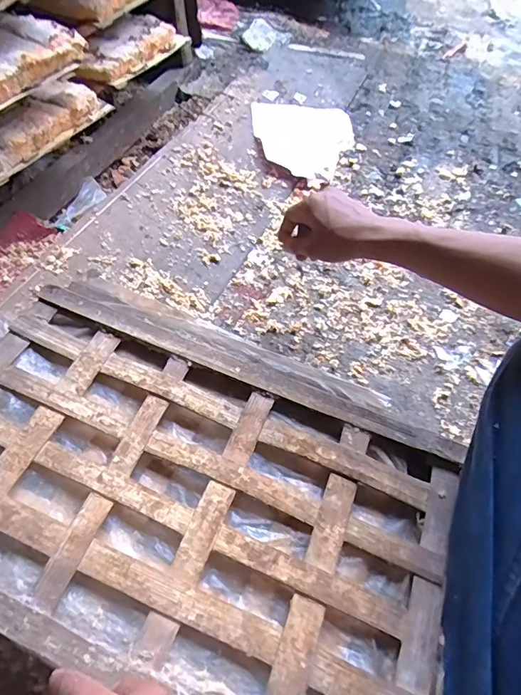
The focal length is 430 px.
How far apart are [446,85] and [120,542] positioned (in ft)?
4.022

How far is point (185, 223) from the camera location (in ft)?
2.286

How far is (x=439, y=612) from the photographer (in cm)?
38.7

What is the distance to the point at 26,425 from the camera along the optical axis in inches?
17.98

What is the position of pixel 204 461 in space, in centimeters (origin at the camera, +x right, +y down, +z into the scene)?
(-5.8, 11.8, 44.6)

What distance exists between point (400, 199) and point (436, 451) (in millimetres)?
499

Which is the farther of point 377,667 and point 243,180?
point 243,180

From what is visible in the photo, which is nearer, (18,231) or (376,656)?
(376,656)

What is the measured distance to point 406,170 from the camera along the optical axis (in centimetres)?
83.3

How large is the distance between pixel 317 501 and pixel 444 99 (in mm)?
1022

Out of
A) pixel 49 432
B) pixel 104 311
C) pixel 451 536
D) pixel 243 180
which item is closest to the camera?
pixel 451 536

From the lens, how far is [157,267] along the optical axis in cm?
64.2

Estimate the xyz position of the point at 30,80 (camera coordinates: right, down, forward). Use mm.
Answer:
(-274, -317, 514)

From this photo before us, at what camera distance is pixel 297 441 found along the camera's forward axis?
0.459 meters

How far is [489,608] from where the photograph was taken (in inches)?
13.14

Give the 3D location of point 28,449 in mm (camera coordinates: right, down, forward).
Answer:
(-237, 104, 442)

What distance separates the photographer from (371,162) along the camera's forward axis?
2.762 feet

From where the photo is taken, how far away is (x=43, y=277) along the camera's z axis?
0.601m

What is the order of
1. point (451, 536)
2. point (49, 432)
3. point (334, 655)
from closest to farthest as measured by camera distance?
point (334, 655) < point (451, 536) < point (49, 432)

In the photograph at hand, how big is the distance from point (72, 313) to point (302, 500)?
35.0 centimetres

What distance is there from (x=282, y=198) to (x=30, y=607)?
2.187 ft

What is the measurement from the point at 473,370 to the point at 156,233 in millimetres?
503

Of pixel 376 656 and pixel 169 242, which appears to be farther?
pixel 169 242
